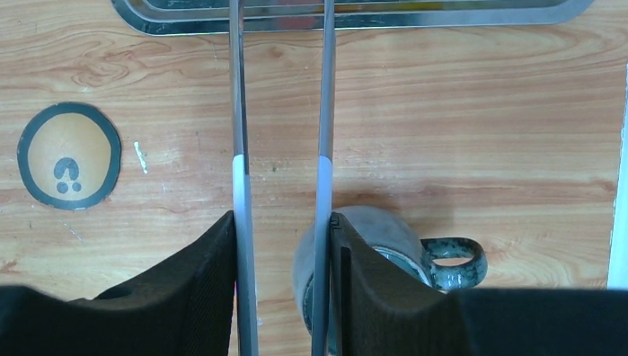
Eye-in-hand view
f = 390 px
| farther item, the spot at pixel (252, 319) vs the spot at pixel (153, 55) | spot at pixel (153, 55) |
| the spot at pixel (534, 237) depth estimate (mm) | 317 |
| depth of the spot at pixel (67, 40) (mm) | 286 |
